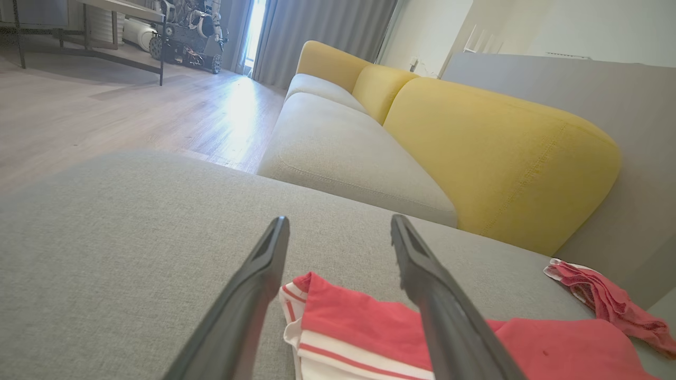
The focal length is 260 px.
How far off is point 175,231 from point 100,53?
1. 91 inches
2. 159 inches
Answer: 1
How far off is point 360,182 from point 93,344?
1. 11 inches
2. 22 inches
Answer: 2
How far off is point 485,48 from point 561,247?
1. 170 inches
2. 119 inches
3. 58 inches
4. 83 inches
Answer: 3
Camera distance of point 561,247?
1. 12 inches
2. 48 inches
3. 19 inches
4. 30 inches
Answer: 4
